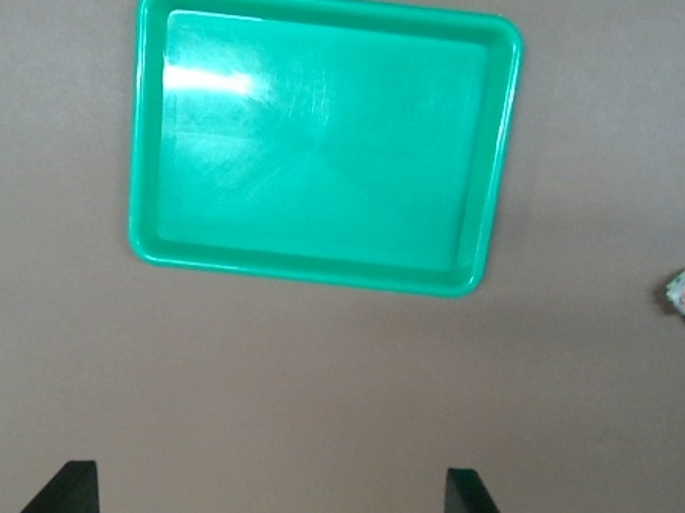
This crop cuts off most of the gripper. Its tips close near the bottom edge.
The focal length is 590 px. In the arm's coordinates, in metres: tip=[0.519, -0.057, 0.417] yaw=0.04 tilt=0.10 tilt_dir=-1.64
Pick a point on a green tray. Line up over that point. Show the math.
Green tray: at (320, 142)
Where the gripper would land: (303, 263)
Offset right in the picture ~ 0.019 m
Offset up in the picture ~ 0.113 m
Picture right, in the arm's axes = (cos(yaw), sin(yaw)) = (cos(0.04), sin(0.04)) = (0.999, 0.040)
Picture up, in the arm's axes = (-sin(yaw), cos(yaw)) = (-0.040, 0.999)
Move = offset right * picture right + offset up * picture up = 0.019 * (0.999, 0.040) + 0.113 * (-0.040, 0.999) = (0.014, 0.114) m
Target = tip + move = (0.519, -0.057) + (0.014, 0.114) = (0.533, 0.057) m
Distance to move = sqrt(0.014**2 + 0.114**2) = 0.115 m
Lined up to begin with (within 0.02 m)? 0.115 >= 0.02, so no
